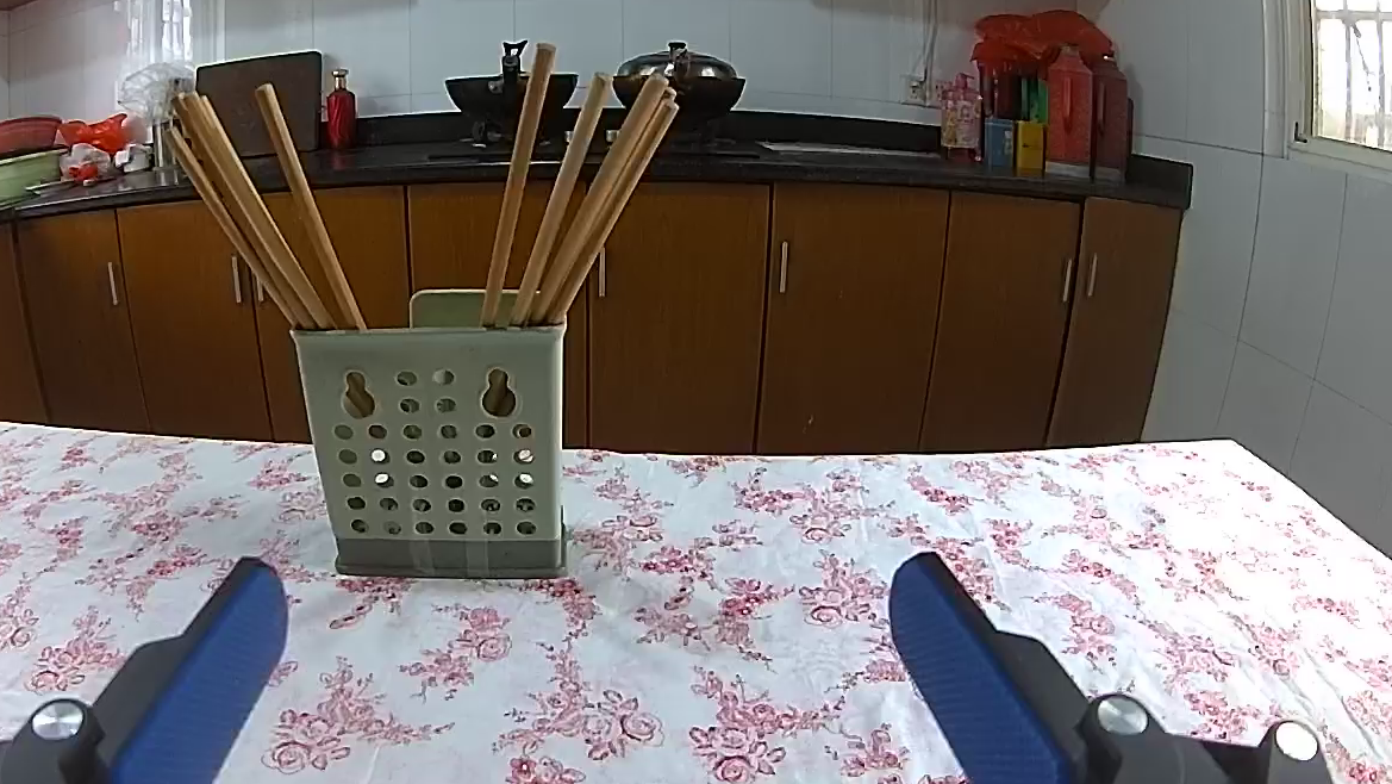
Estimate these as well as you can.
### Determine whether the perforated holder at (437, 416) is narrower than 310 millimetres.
yes

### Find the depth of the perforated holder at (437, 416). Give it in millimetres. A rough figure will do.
348 millimetres

